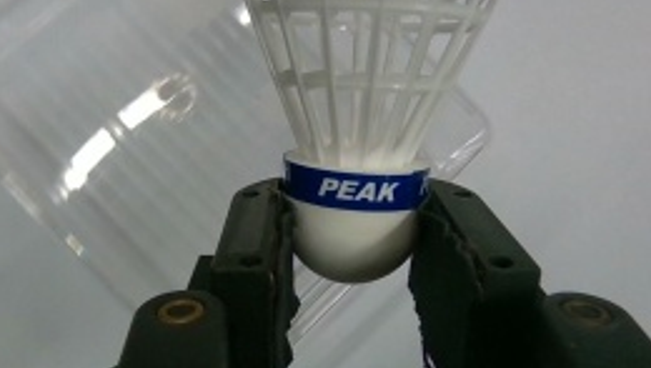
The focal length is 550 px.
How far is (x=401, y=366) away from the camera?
0.941 feet

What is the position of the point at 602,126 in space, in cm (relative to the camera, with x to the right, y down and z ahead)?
(15.7, -3.2, 31.7)

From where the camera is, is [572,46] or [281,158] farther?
[572,46]

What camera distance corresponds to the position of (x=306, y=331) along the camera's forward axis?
0.929 feet

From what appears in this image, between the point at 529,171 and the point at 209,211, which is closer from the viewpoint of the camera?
the point at 209,211

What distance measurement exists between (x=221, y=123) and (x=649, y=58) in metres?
0.25

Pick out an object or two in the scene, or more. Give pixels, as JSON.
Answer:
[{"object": "white plastic shuttlecock", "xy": [371, 71]}]

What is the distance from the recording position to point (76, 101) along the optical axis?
28.5 centimetres

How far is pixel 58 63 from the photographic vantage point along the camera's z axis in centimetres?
28.7

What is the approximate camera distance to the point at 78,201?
0.913 feet

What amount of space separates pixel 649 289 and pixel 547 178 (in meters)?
0.08

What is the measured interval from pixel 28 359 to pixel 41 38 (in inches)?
6.65

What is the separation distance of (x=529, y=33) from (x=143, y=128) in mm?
223

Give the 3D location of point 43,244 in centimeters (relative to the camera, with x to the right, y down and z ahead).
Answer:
(-14.7, 3.1, 27.4)

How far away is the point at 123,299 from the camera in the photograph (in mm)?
275

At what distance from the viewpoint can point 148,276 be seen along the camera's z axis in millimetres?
278

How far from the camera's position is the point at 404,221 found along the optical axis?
3.73 inches
